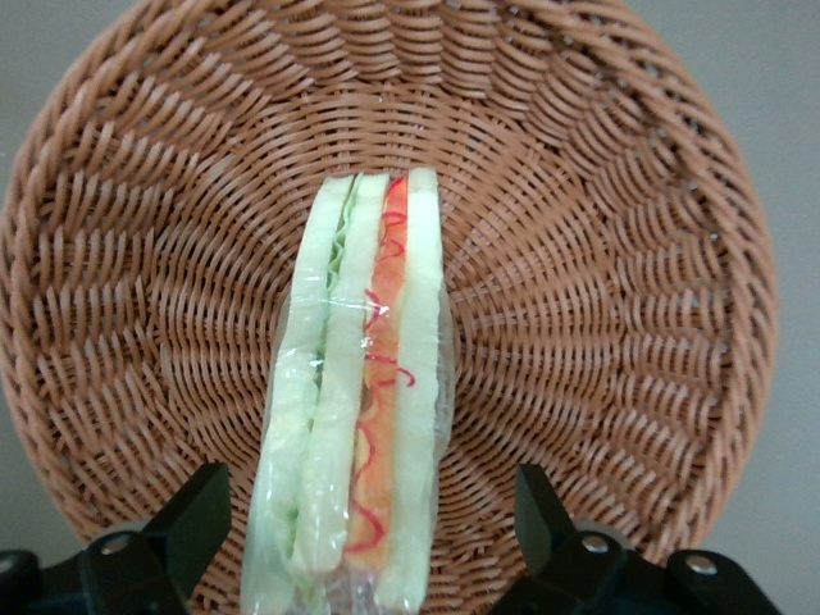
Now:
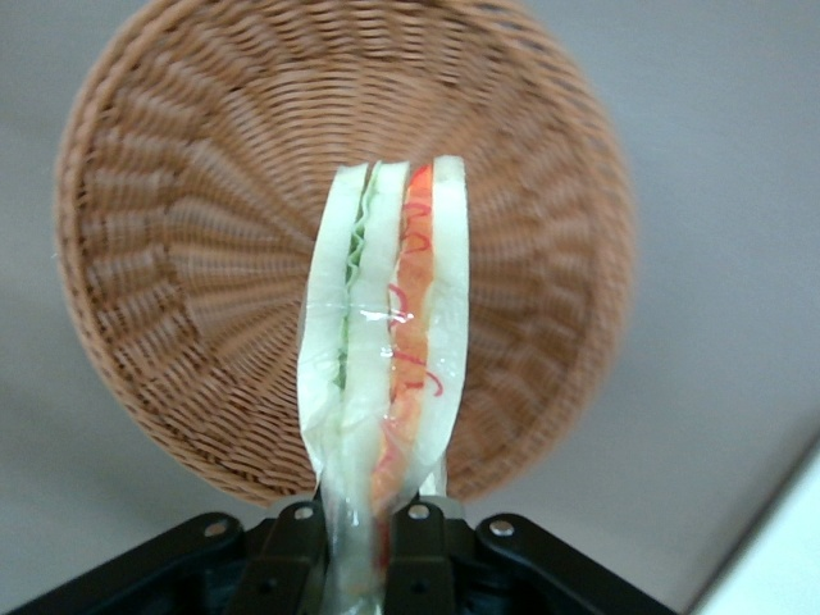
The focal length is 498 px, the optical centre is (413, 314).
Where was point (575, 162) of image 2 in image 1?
[707, 271]
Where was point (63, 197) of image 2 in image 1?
[18, 202]
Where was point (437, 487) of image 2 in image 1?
moved
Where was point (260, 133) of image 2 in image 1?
[299, 162]
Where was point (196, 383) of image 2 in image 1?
[155, 462]
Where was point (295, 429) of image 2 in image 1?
hidden
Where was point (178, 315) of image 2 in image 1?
[147, 369]
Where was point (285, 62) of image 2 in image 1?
[348, 81]
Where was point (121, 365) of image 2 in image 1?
[56, 434]
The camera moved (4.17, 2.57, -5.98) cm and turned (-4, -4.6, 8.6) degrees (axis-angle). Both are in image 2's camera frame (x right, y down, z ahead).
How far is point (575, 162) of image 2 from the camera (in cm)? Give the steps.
Same point in image 1: (707, 271)
Lens distortion: small
With the camera's turn undone = (707, 271) rotated by (4, 4.6, -8.6) degrees = (754, 183)
Parallax in x = 754 - 575 = 179 px
Pixels from centre = 754 - 413 = 341 px
Depth = (focal length × move right - pixels from centre × move ahead) / parallax = (498 × 4.17 - 341 × (-5.98)) / 179 = (2076.66 - (-2039.18)) / 179 = 4115.84 / 179 = 23.0 cm
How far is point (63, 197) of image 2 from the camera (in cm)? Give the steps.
Same point in image 1: (18, 202)
Lens distortion: small
With the camera's turn undone = (18, 202) rotated by (4, 4.6, -8.6) degrees = (61, 228)
Parallax in y = 228 - 197 = 31 px
Pixels from centre = 228 - 314 = -86 px
Depth = (focal length × move down - pixels from centre × move ahead) / parallax = (498 × 2.57 - (-86) × (-5.98)) / 31 = (1279.86 - 514.28) / 31 = 765.58 / 31 = 24.7 cm
